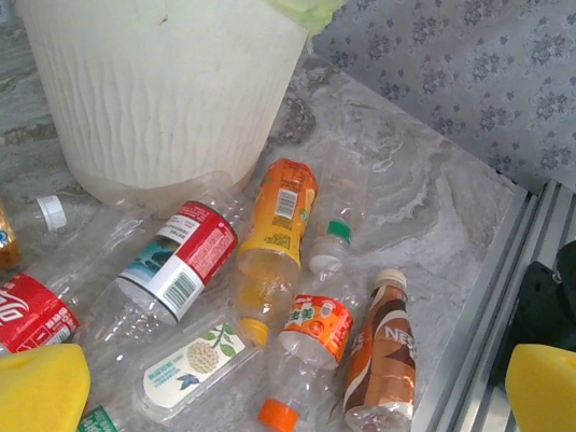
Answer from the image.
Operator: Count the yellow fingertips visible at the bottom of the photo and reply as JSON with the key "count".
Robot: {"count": 2}
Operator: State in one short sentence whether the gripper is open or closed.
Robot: The gripper is open.
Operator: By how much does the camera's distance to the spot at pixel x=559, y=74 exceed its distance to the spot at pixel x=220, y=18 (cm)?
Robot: 34.3 centimetres.
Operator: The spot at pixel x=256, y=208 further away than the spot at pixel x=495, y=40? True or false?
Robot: False.
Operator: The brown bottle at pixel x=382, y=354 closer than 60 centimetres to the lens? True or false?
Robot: True.
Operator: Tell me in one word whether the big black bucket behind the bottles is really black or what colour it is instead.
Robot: White
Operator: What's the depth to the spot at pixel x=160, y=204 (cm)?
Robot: 40.6 centimetres.
